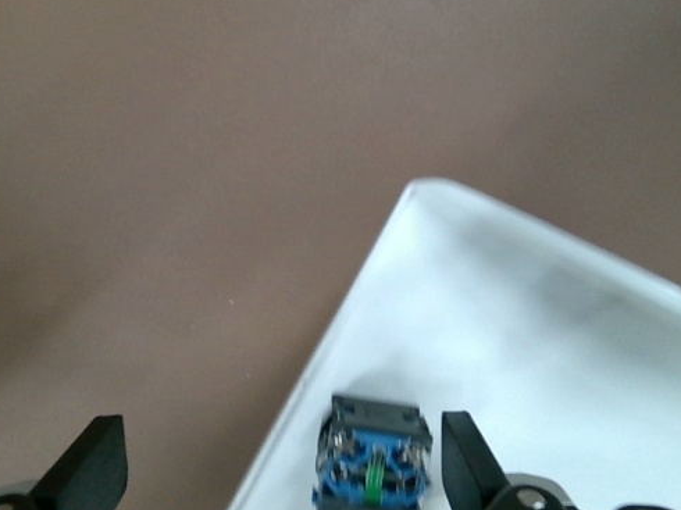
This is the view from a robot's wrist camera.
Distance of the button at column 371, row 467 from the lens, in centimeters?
Somewhere near 16.7 centimeters.
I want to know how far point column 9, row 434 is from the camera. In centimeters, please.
That's 42.2 centimeters.
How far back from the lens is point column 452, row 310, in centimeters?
Close to 18.9 centimeters.
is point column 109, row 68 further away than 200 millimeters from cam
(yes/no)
Yes.
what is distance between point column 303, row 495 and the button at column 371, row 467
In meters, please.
~0.040 meters
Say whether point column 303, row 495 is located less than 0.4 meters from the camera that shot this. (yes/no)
Yes.
